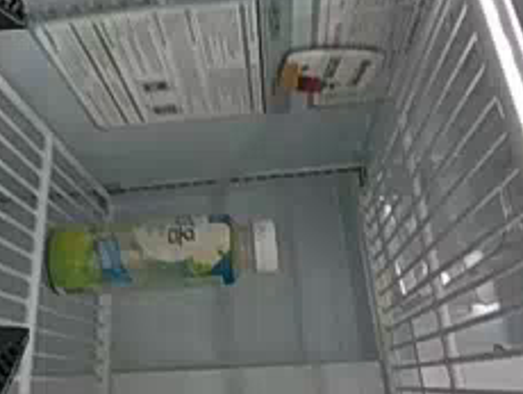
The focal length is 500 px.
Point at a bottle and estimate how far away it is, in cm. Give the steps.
Location: (189, 251)
Opposite edges: (49, 262), (276, 245)
Span in pixels = sqrt((276 - 49)**2 + (262 - 245)**2) = 228 px
Actual span ~ 17.3 cm
Distance = focal length * actual span / span in pixels = 500 * 17.3 / 228 = 37.9 cm
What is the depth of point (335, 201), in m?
0.537
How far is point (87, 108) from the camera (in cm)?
39.6
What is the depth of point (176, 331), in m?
0.516
